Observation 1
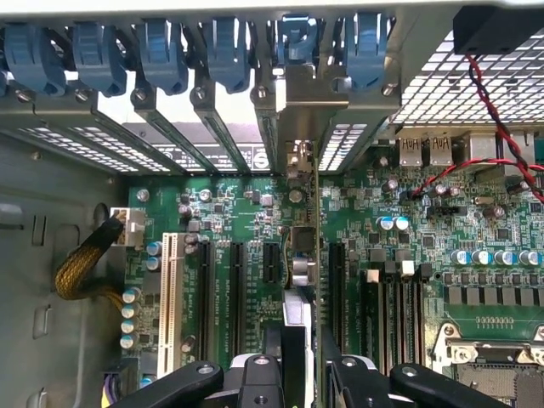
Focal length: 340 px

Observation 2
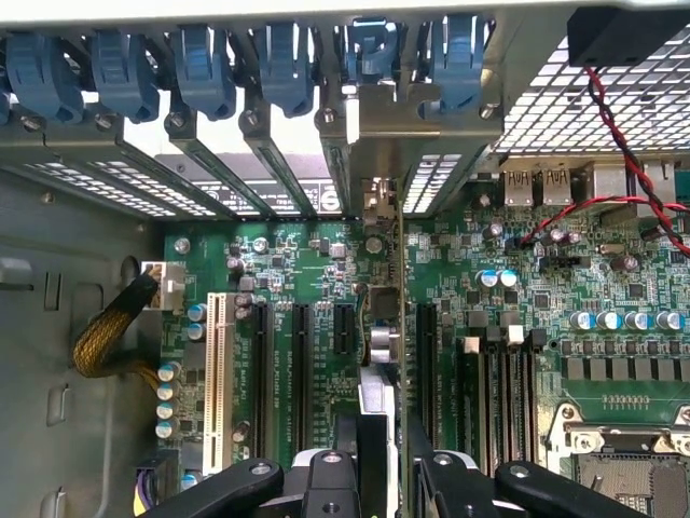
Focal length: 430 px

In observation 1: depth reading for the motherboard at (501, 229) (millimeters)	207
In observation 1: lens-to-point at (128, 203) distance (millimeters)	223
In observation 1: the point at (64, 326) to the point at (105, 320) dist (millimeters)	36
